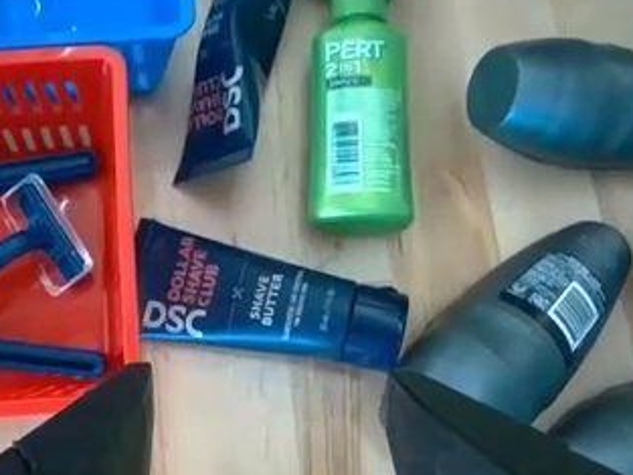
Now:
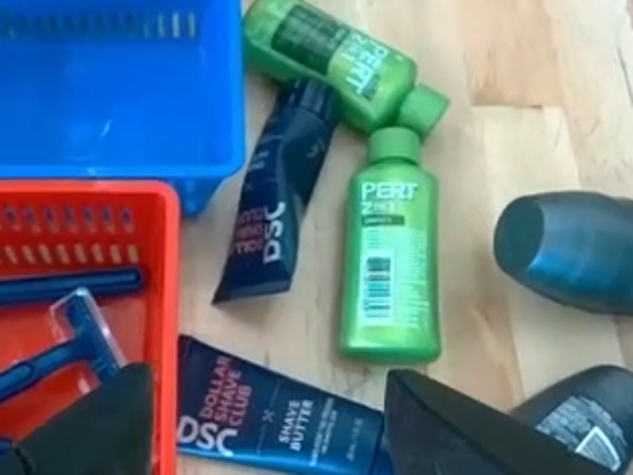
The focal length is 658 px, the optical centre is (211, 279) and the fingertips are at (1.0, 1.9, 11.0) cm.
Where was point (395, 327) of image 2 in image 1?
[365, 193]
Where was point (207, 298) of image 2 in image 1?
[168, 178]
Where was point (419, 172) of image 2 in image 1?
[386, 29]
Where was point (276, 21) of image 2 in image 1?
out of view
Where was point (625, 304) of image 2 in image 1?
[603, 157]
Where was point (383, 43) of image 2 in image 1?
out of view
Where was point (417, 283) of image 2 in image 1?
[387, 146]
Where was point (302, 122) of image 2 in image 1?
out of view
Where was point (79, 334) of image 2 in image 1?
[34, 223]
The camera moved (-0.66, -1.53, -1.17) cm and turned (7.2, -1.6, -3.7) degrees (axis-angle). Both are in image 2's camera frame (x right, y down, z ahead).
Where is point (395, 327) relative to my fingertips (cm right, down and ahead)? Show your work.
Match in image 1: (365, 193)
Lens distortion: small
With the camera's turn undone = (365, 193) rotated by (-7.2, 1.6, 3.7) degrees = (386, 286)
Parallax in y = 286 - 327 = -41 px
Pixels from centre = 286 - 279 = 7 px
Depth = (focal length * move down - pixels from centre * move ahead) / parallax = (658 * (-1.53) - 7 * (-1.17)) / (-41) = (-1006.74 - (-8.19)) / (-41) = -998.55 / (-41) = 24.4 cm
Right of the camera = (x - centre x) * depth / focal length = (395 - 211) * 24.4 / 658 = 6.8 cm
Down from the camera = (y - centre y) * depth / focal length = (327 - 279) * 24.4 / 658 = 1.8 cm
From the fingertips = (right, down, depth) - fingertips = (6.8, 1.8, 24.4) - (1.0, 1.9, 11.0) = (5.8, -0.1, 13.4) cm
Is that point where the fingertips would close? no
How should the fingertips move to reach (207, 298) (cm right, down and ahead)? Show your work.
Match in image 1: (168, 178)
Lens distortion: small
With the camera's turn undone = (168, 178) rotated by (-7.2, 1.6, 3.7) degrees = (191, 260)
Parallax in y = 260 - 298 = -38 px
Pixels from centre = 260 - 279 = -19 px
Depth = (focal length * move down - pixels from centre * move ahead) / parallax = (658 * (-1.53) - (-19) * (-1.17)) / (-38) = (-1006.74 - 22.23) / (-38) = -1028.97 / (-38) = 27.1 cm
Right of the camera = (x - centre x) * depth / focal length = (207 - 211) * 27.1 / 658 = -0.2 cm
Down from the camera = (y - centre y) * depth / focal length = (298 - 279) * 27.1 / 658 = 0.8 cm
From the fingertips = (right, down, depth) - fingertips = (-0.2, 0.8, 27.1) - (1.0, 1.9, 11.0) = (-1.2, -1.1, 16.1) cm
Is that point where the fingertips would close? no
